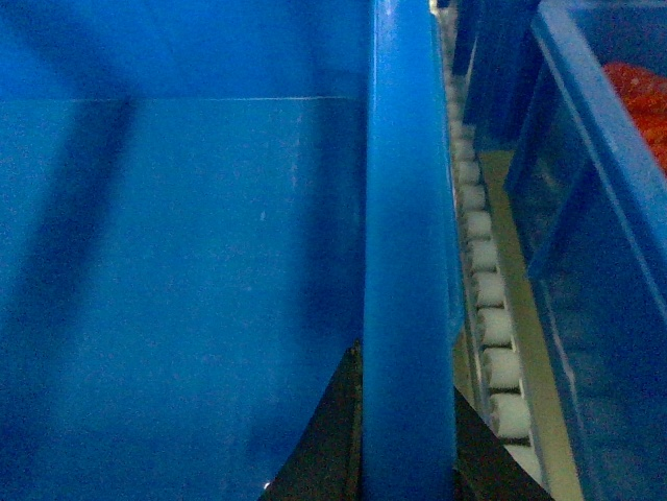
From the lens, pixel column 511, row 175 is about 38.6 centimeters away.
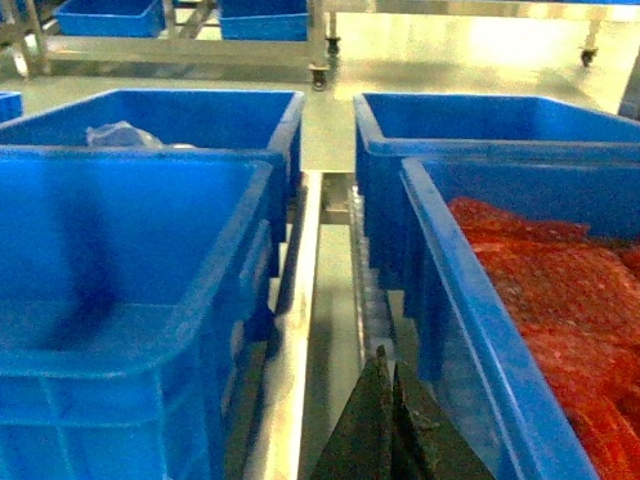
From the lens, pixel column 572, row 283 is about 40.8 centimeters away.
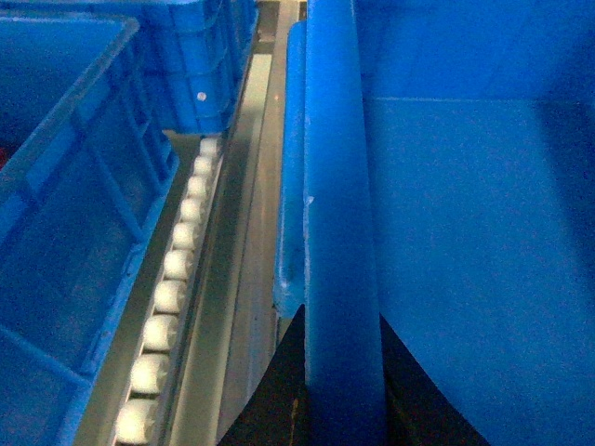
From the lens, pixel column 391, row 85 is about 29.6 centimeters away.
